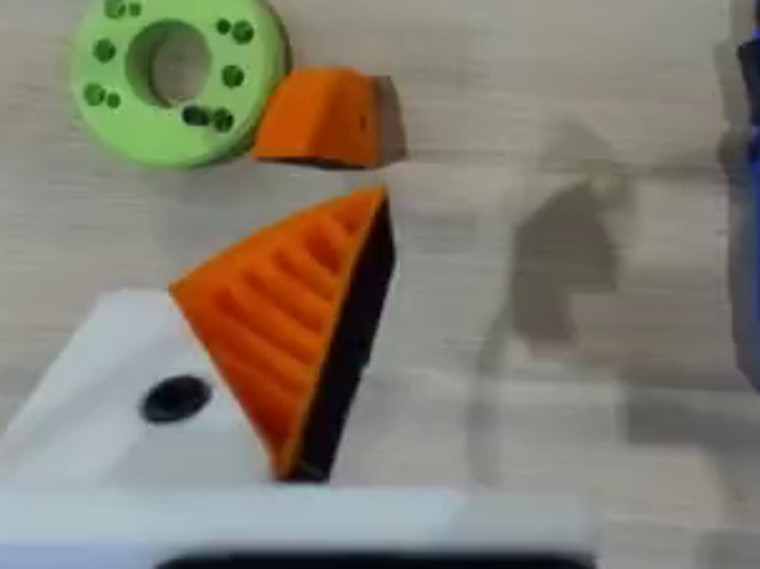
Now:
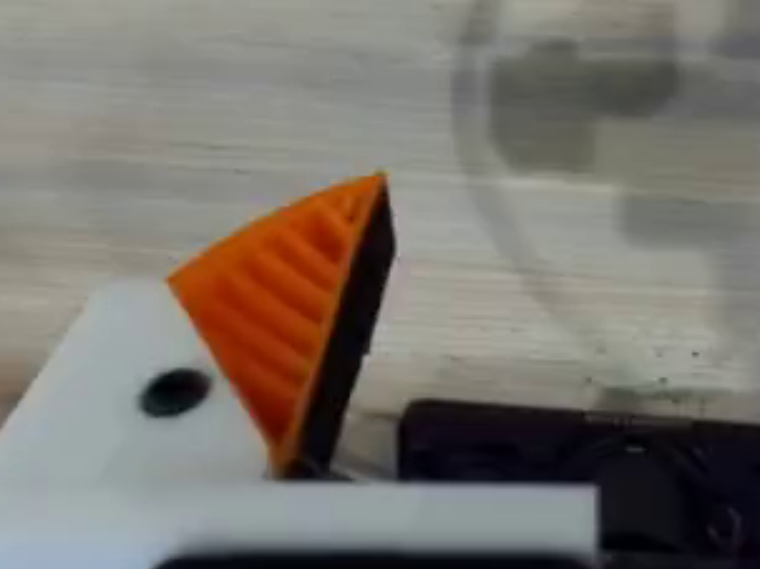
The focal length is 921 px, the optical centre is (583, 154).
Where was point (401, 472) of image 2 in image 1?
out of view
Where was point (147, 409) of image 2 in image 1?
on the gripper
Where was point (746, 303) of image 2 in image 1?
out of view
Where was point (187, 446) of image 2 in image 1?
on the gripper
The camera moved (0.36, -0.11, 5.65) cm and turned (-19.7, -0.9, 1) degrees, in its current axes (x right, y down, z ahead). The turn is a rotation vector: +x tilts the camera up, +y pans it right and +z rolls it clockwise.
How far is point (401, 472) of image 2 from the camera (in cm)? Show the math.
Same point in image 1: out of view, so can't triangulate
Depth ≈ 39.6 cm
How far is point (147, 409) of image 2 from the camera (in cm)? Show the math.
Same point in image 1: it moves with the camera, so can't triangulate
Depth ≈ 11.6 cm
